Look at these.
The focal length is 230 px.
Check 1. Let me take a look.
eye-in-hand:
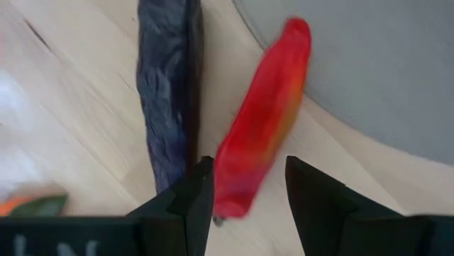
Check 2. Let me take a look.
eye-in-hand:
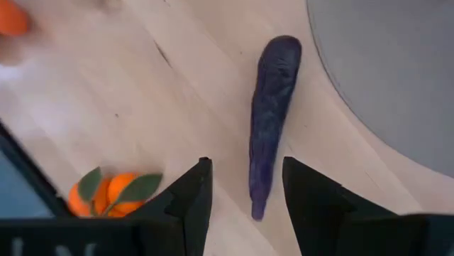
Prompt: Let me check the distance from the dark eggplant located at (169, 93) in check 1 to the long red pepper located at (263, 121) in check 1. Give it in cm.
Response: 5.5 centimetres

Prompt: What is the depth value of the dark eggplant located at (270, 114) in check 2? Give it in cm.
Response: 19.1 centimetres

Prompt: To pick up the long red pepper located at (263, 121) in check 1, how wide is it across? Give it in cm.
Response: 3.2 centimetres

